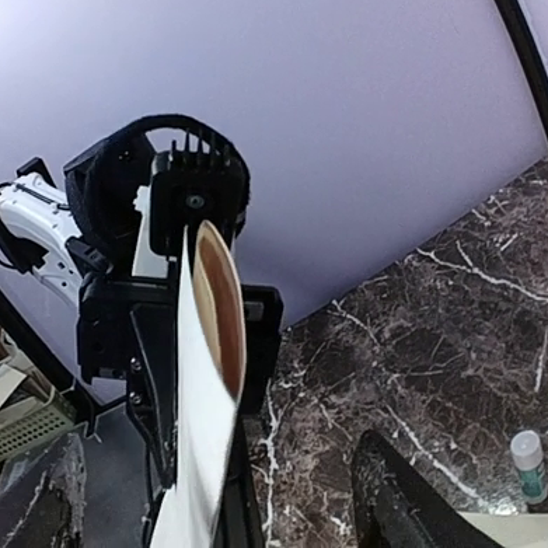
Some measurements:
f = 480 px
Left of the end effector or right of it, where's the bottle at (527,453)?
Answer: Right!
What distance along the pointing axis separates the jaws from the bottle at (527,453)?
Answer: Roughly 10.6 centimeters.
